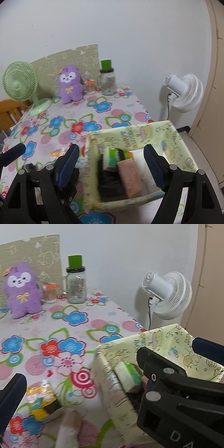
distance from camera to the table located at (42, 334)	0.39 meters.
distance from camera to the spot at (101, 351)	0.22 meters.
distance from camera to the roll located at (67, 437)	0.18 meters.
